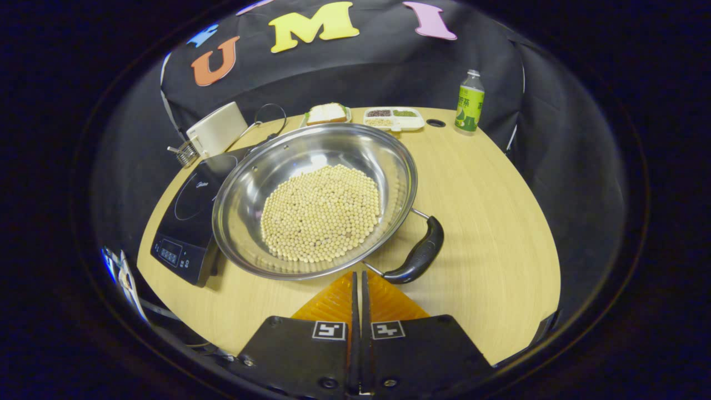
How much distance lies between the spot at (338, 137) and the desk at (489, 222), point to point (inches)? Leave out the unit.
11.3
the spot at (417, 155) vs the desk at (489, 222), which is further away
spot at (417, 155)
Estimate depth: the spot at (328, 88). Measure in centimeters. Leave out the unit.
57.6
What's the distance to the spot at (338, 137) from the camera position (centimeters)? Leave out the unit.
28.4
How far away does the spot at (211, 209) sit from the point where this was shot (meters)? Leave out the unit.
0.230
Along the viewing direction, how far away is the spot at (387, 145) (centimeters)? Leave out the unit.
24.5
